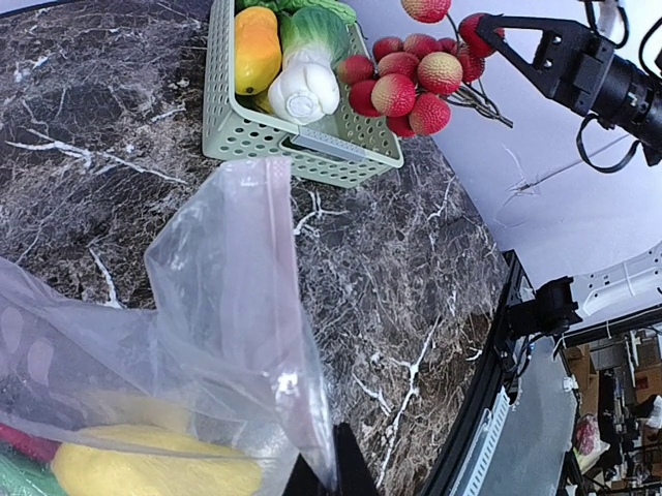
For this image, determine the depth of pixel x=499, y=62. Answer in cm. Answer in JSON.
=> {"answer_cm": 56.6}
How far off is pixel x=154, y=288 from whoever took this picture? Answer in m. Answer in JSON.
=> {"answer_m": 0.251}
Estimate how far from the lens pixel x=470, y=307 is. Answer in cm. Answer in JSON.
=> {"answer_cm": 52.9}
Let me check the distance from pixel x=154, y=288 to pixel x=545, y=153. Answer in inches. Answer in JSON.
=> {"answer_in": 28.2}
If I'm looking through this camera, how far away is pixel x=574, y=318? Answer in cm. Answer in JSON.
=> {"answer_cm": 47.2}
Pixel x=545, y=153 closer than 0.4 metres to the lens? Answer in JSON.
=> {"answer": false}
